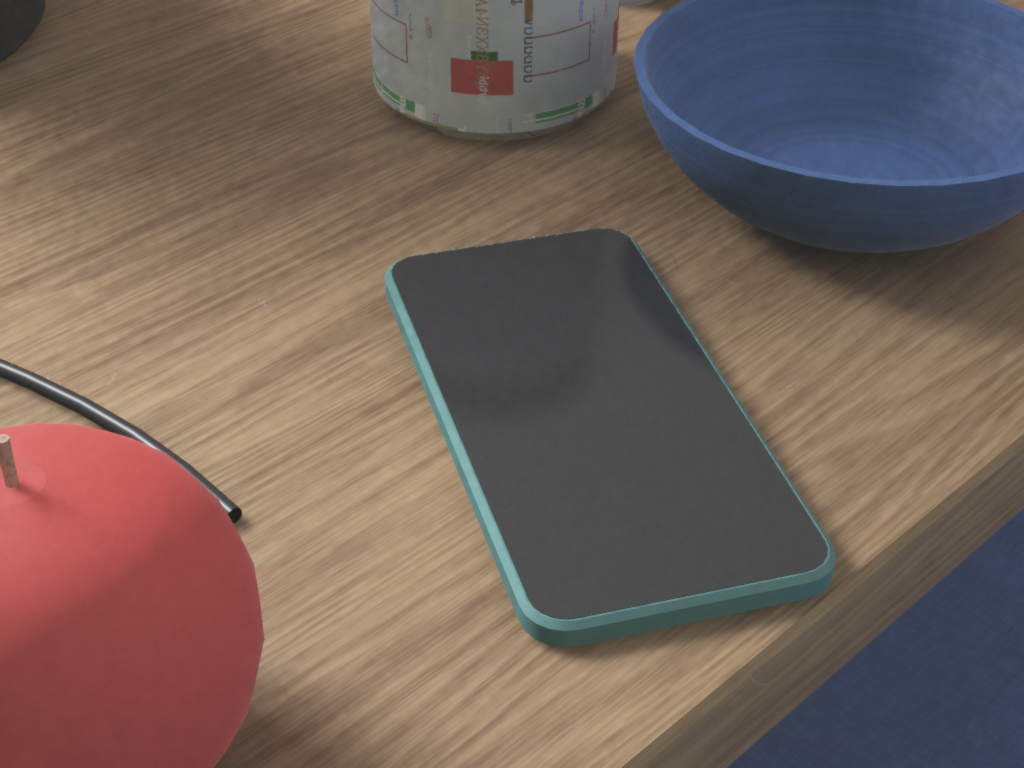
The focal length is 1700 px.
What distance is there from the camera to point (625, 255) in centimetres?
49.0

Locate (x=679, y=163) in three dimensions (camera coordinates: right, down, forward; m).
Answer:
(0.049, -0.064, 0.495)

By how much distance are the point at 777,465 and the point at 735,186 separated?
3.76 inches

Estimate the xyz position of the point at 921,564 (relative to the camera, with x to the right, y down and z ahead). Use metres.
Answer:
(0.101, 0.045, 0.420)

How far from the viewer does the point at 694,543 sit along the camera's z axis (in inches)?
15.44

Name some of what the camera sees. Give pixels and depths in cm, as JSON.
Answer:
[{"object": "phone", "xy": [600, 440], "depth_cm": 42.2}]

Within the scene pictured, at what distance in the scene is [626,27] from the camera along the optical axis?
0.630 m

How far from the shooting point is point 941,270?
0.500 metres

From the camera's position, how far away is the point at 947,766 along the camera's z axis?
3.741ft

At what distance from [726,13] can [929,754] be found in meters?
0.732

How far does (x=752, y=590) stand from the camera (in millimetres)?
381

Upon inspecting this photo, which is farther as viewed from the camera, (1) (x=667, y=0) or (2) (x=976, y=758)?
(2) (x=976, y=758)

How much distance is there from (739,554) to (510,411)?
0.244 ft

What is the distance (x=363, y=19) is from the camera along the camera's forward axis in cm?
63.4

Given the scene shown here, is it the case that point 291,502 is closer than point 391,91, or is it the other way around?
point 291,502

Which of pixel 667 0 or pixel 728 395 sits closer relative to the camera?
pixel 728 395

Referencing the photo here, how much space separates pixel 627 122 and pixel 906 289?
0.411 ft

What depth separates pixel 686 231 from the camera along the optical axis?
0.516 meters
